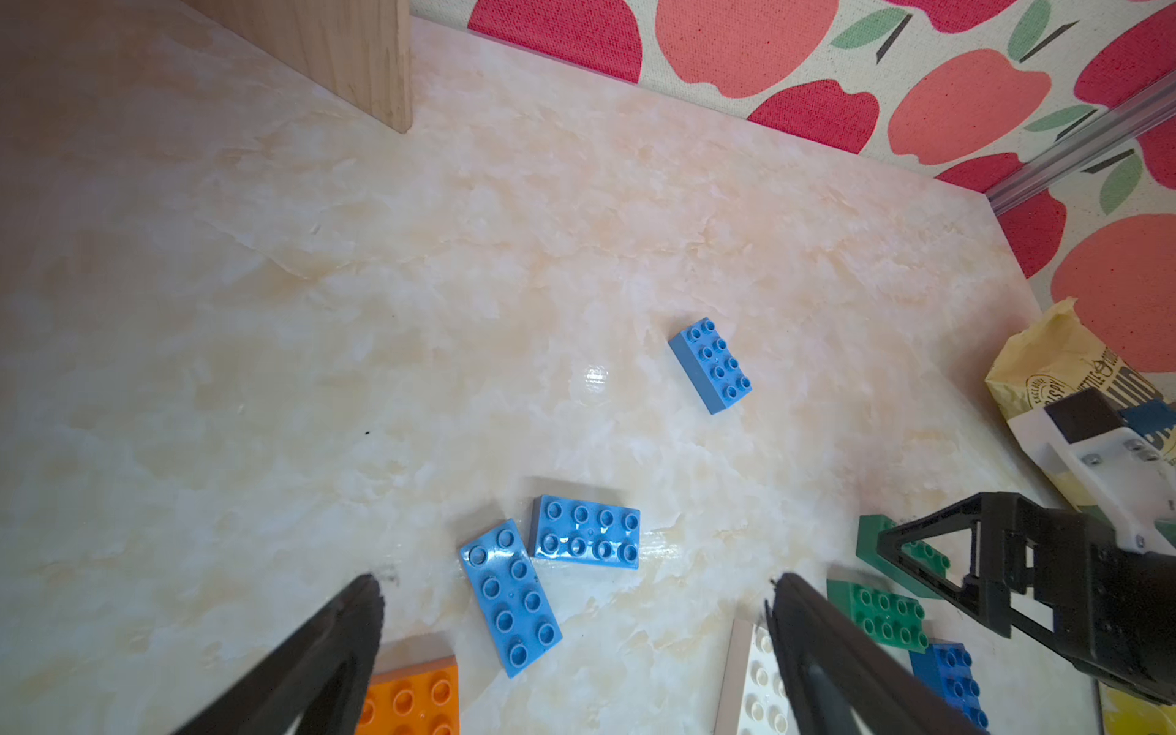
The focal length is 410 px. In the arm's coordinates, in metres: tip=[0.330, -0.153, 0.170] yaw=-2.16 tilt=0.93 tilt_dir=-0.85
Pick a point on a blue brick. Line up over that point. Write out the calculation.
Blue brick: pixel (512, 601)
Spot straight below the gripper: (494, 571)
Offset right in the picture ≈ 0.010 m
Offset up in the picture ≈ -0.013 m
Picture right, in the arm's axes = (cos(yaw), sin(yaw)) = (cos(-2.16), sin(-2.16)) = (-0.556, -0.831)
Picture up, in the arm's axes = (-sin(yaw), cos(yaw)) = (0.831, -0.556)
Move = offset right * picture right + offset up * picture up = 0.010 * (-0.556, -0.831) + (-0.013) * (0.831, -0.556) = (-0.016, -0.001) m
Target = tip + move = (0.330, -0.153) + (-0.016, -0.001) = (0.314, -0.154) m
Length of the move = sqrt((-0.016)^2 + (-0.001)^2) = 0.016 m
Already lined up (within 0.02 m)? 0.016 < 0.02, so yes
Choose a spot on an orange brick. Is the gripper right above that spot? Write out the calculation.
Orange brick: pixel (410, 705)
Spot straight below the gripper: (494, 571)
Offset right in the picture ≈ -0.034 m
Offset up in the picture ≈ -0.052 m
Picture right, in the arm's axes = (cos(yaw), sin(yaw)) = (cos(-2.16), sin(-2.16)) = (-0.556, -0.831)
Picture up, in the arm's axes = (-sin(yaw), cos(yaw)) = (0.831, -0.556)
Move = offset right * picture right + offset up * picture up = -0.034 * (-0.556, -0.831) + (-0.052) * (0.831, -0.556) = (-0.024, 0.057) m
Target = tip + move = (0.330, -0.153) + (-0.024, 0.057) = (0.306, -0.096) m
Length of the move = sqrt((-0.024)^2 + 0.057^2) = 0.062 m
Lined up (within 0.02 m)? 0.062 >= 0.02, so no
